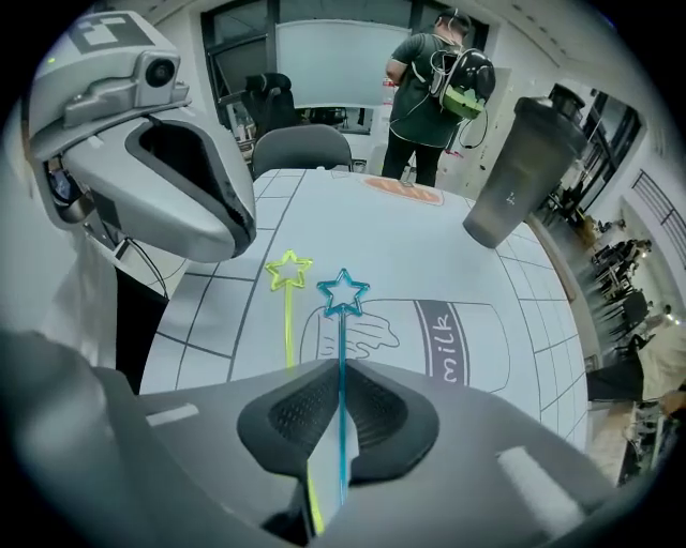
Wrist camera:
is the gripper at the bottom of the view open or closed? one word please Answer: closed
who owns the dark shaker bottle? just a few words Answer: can't tell from the photo
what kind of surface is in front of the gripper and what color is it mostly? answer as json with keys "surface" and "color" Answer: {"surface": "table", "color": "white"}
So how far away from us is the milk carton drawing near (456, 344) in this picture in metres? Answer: The milk carton drawing near (456, 344) sits about 0.118 m away.
